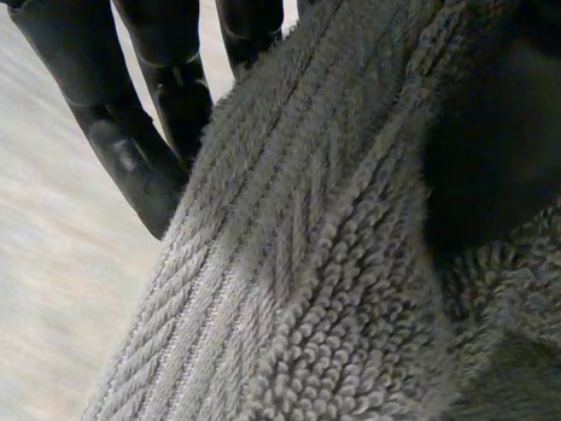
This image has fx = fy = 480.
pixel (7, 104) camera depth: 51.0 centimetres
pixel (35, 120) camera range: 52.1 centimetres
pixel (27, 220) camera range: 51.2 centimetres
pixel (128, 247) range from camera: 55.5 centimetres
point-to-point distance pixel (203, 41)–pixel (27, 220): 29.1 centimetres
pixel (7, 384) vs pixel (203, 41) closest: pixel (7, 384)
